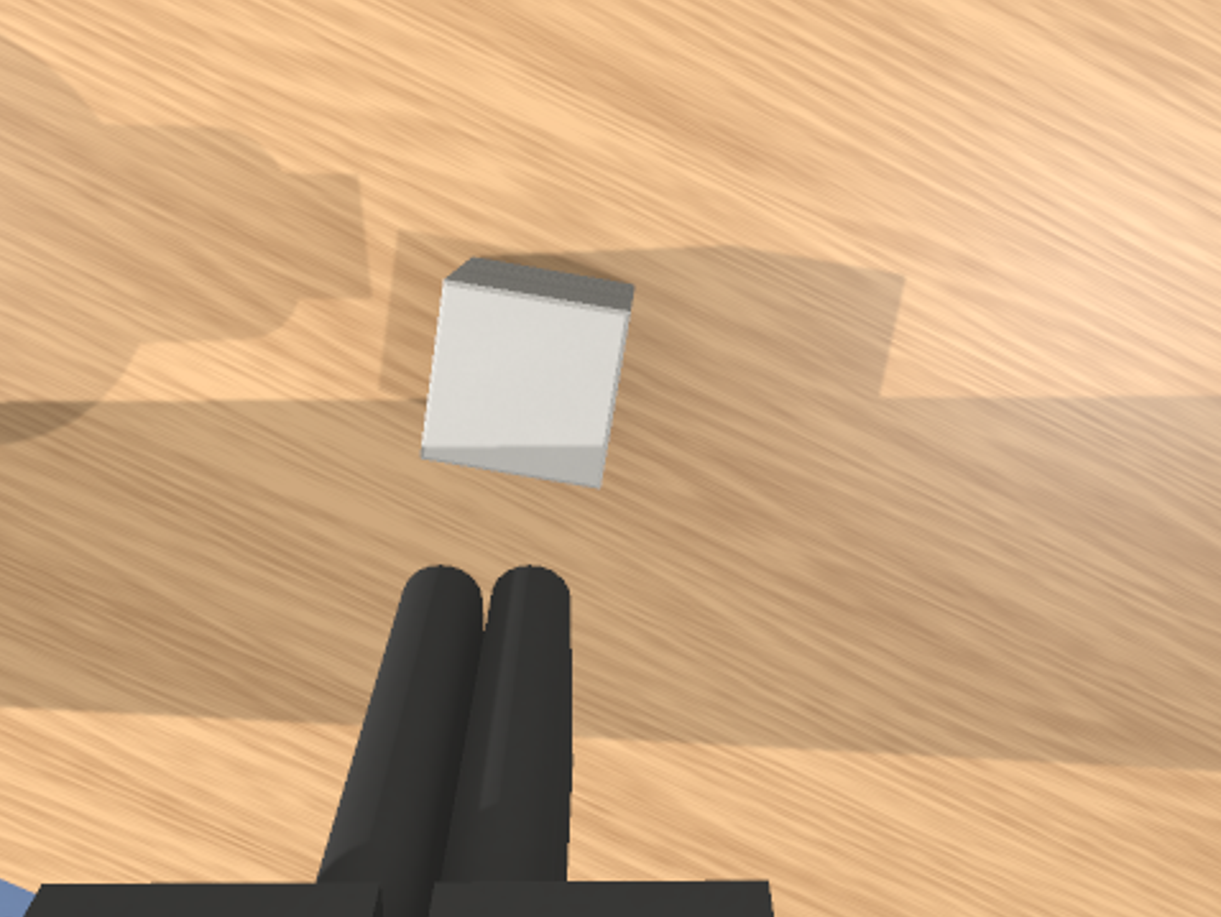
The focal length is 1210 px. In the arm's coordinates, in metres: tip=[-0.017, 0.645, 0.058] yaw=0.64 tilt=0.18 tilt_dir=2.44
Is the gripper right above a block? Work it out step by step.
Block: at (527, 371)
Where the gripper would land: (580, 388)
Error right in the image ≈ -0.008 m
Error up in the image ≈ 0.002 m
Image right, in the arm's axes = (cos(yaw), sin(yaw)) = (cos(0.64), sin(0.64)) = (0.802, 0.597)
Image up, in the arm's axes = (-sin(yaw), cos(yaw)) = (-0.597, 0.802)
Move = error right * image right + error up * image up = -0.008 * (0.802, 0.597) + 0.002 * (-0.597, 0.802) = (-0.008, -0.003) m
Target = tip + move = (-0.017, 0.645) + (-0.008, -0.003) = (-0.025, 0.642) m
Distance to move = sqrt((-0.008)^2 + (-0.003)^2) = 0.009 m
Lined up (within 0.02 m)? 0.009 < 0.02, so yes
